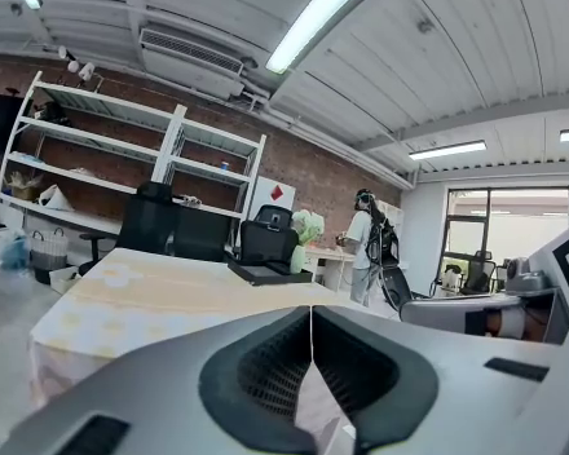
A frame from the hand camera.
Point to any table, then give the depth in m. (155, 290), 0.4 meters
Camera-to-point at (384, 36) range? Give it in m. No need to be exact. 1.2 meters
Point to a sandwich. No sandwich visible
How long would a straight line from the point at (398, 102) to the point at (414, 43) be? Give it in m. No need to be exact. 0.9 meters
